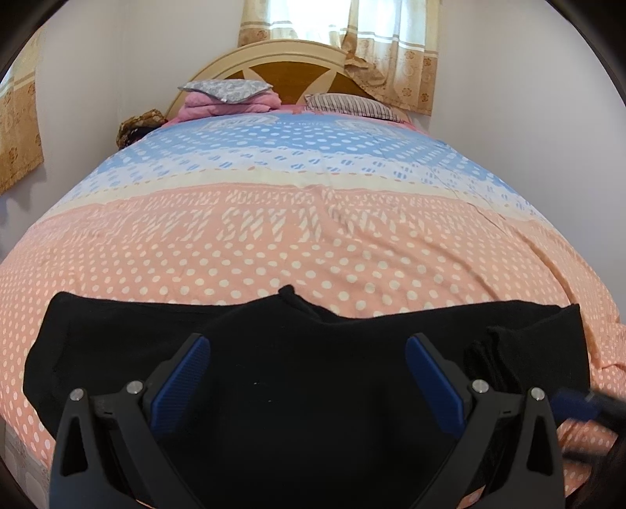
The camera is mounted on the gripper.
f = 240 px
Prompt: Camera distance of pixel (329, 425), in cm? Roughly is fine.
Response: It's 12 cm away.

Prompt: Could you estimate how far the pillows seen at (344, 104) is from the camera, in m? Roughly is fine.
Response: 1.25 m from the camera.

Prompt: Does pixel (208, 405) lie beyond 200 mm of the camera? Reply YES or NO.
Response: NO

